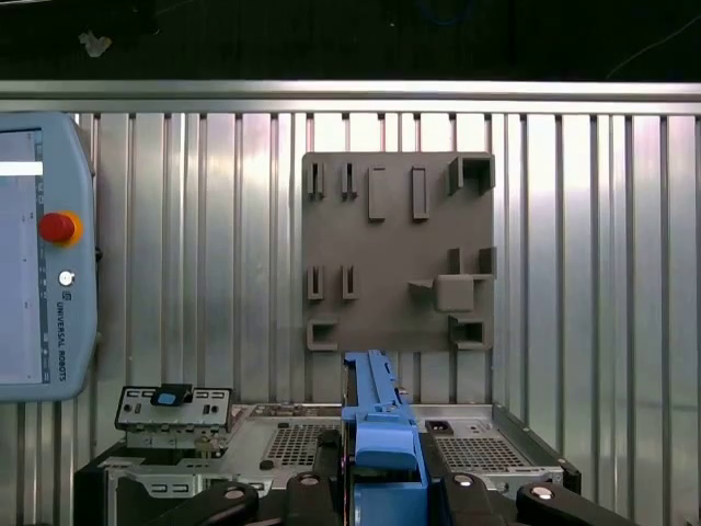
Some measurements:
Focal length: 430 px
Now find how far the pale teach pendant at (x=38, y=264) is from point (x=492, y=322).
475 millimeters
At what distance from the camera does point (x=677, y=34) appear?
1329 millimeters
Tell me: the pale teach pendant at (x=38, y=264) or point (x=39, y=31), which is nearer the camera?
the pale teach pendant at (x=38, y=264)
